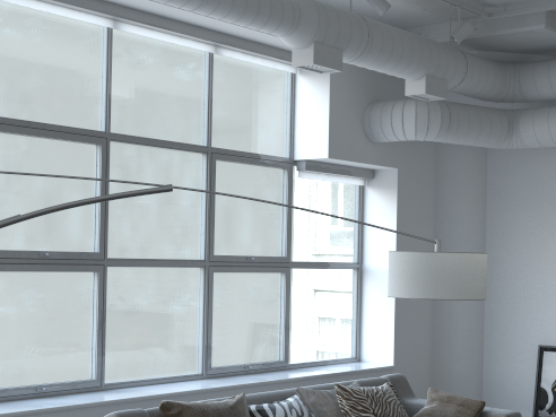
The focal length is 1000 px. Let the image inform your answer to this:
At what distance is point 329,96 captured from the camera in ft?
24.1

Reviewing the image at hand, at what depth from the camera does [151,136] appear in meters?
25.1

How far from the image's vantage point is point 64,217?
22.8 m

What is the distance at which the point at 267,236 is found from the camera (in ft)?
91.9

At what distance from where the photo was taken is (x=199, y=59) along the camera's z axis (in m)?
26.3

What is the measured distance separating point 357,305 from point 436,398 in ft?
6.81

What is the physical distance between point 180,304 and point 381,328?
55.1ft

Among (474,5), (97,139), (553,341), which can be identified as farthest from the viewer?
(553,341)

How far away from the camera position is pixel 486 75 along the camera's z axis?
300 inches

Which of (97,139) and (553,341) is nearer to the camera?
(97,139)

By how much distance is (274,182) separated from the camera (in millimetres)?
28381

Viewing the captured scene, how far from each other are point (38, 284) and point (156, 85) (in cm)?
679

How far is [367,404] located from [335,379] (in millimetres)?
1793

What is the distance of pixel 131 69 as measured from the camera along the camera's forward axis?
81.5 feet

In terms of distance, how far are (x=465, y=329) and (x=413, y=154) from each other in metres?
1.53

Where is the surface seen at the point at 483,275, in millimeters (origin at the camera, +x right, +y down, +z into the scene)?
(882, 288, 4336)

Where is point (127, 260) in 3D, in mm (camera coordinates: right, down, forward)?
(-944, 325, 6230)

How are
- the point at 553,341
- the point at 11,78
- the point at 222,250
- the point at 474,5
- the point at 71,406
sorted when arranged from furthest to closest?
the point at 222,250
the point at 11,78
the point at 553,341
the point at 474,5
the point at 71,406

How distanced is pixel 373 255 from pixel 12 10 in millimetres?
15938

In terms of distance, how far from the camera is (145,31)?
6.34 m

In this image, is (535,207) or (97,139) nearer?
(97,139)

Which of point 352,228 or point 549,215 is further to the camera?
point 352,228

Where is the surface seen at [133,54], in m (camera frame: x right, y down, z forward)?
(-3.53, -3.75, 24.59)
